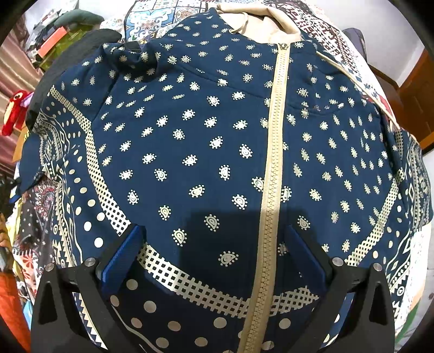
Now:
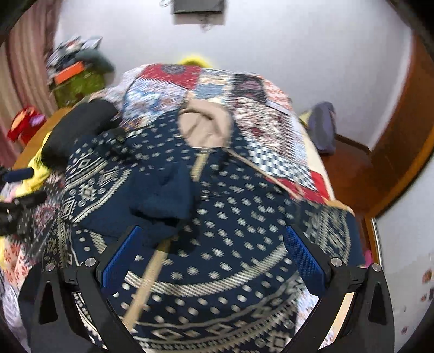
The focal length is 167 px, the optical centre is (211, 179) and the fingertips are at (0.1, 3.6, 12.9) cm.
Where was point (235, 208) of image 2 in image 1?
[343, 132]
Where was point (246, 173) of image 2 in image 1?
[341, 83]
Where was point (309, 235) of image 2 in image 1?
[407, 175]
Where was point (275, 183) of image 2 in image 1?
[373, 101]
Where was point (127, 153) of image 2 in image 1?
[150, 61]
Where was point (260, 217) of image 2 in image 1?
[367, 147]
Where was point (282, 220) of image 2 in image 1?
[385, 153]
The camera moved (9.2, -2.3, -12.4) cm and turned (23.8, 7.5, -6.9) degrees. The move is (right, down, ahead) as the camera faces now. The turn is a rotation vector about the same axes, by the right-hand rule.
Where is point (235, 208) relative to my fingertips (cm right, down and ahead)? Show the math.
In image 1: (343, 132)
Lens distortion: too large to triangulate
Depth by eye: about 29.3 cm
Right of the camera = (x - centre x) * depth / focal length = (235 - 211) * 29.3 / 167 = 4.2 cm
Down from the camera = (y - centre y) * depth / focal length = (208 - 179) * 29.3 / 167 = 5.1 cm
Offset = (right, down, depth) - fingertips = (4.2, 5.1, 29.3) - (0.1, 3.6, 12.9) = (4.1, 1.5, 16.4) cm
Between the fingers? no
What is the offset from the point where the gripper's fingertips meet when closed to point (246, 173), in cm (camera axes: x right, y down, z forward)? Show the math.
In image 1: (341, 83)
Lens distortion: too large to triangulate
Depth by eye: about 32.2 cm
Right of the camera = (x - centre x) * depth / focal length = (246 - 211) * 32.2 / 167 = 6.7 cm
Down from the camera = (y - centre y) * depth / focal length = (173 - 179) * 32.2 / 167 = -1.2 cm
Offset = (right, down, depth) - fingertips = (6.7, -1.2, 32.2) - (0.1, 3.6, 12.9) = (6.6, -4.8, 19.3) cm
Between the fingers? no
